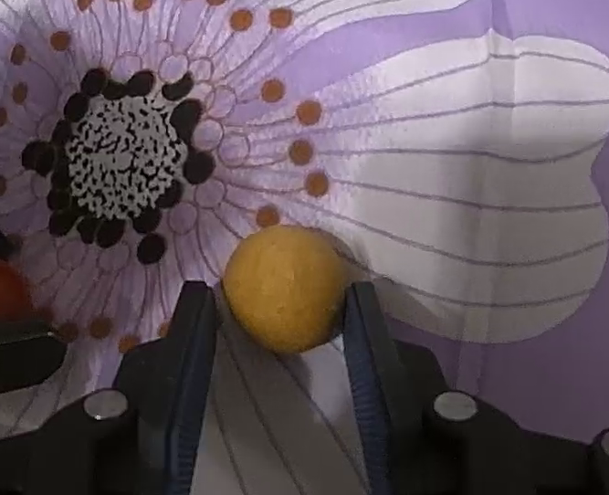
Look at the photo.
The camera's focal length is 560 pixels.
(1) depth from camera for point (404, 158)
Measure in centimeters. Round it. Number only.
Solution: 12
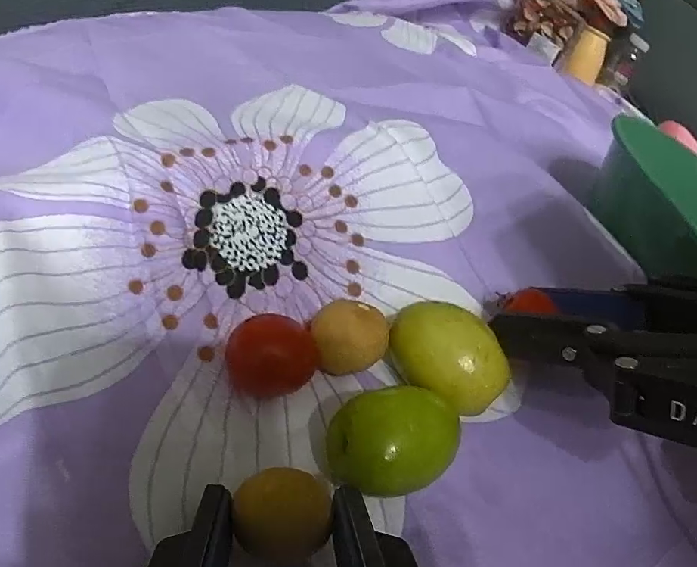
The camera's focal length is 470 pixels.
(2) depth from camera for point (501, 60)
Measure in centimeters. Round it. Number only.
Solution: 48
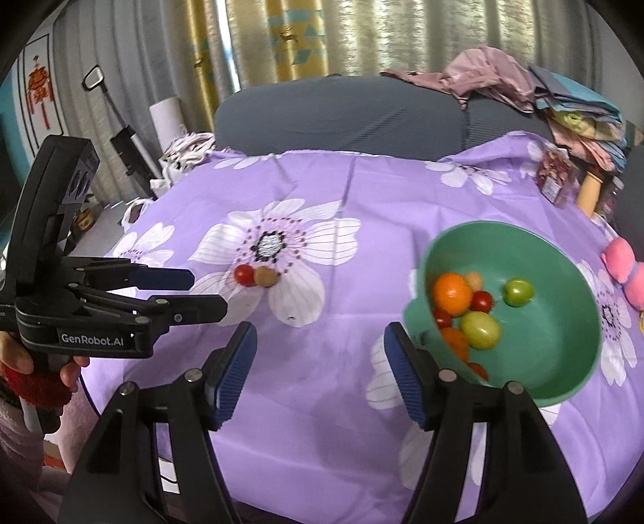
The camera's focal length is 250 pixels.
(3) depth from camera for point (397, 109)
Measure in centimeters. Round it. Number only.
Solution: 52
